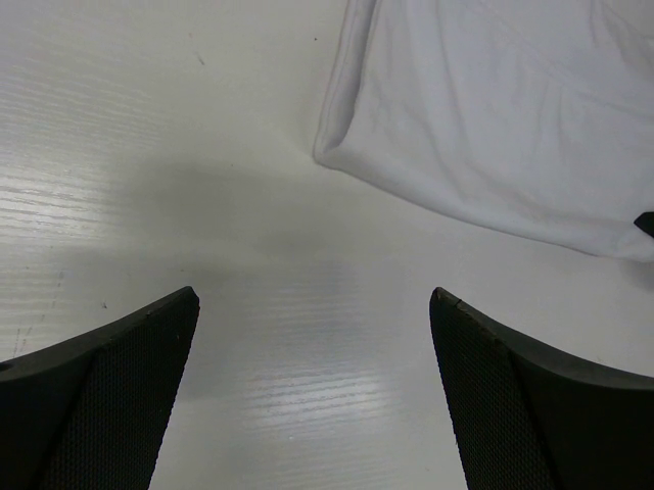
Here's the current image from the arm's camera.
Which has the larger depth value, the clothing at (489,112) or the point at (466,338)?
clothing at (489,112)
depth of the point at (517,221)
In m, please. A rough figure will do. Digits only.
0.30
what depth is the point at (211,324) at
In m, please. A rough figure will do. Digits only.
0.21
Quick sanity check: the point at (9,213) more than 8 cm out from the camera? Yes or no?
yes
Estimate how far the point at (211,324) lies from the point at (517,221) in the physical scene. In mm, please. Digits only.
227
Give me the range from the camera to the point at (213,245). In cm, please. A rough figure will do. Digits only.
20
